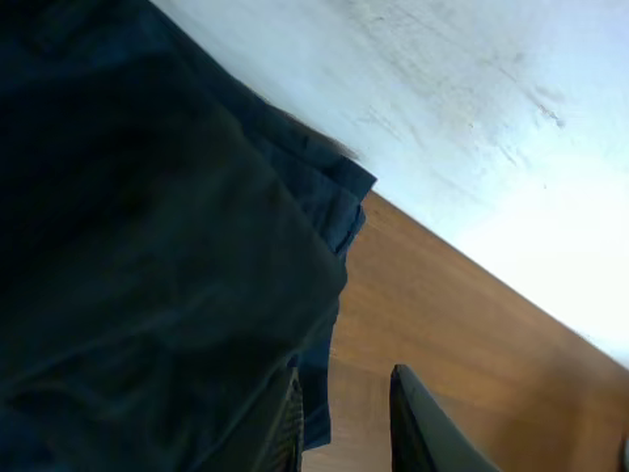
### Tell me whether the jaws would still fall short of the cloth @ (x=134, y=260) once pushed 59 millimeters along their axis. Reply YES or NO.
YES

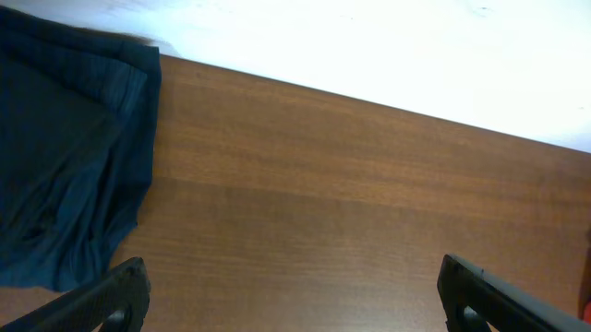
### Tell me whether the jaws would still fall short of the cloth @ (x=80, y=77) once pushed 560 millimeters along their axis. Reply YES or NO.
NO

